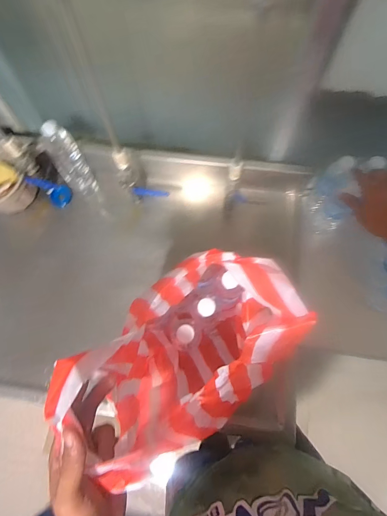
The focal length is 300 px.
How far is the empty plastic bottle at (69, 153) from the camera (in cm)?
77.1
